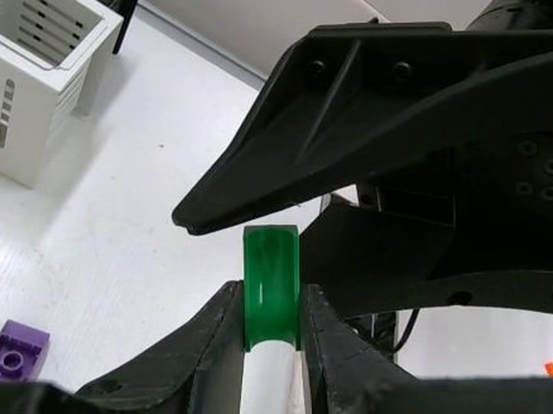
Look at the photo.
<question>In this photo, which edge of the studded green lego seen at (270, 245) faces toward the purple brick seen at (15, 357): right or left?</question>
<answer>left</answer>
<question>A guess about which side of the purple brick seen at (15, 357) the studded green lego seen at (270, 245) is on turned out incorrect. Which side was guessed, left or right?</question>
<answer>left</answer>
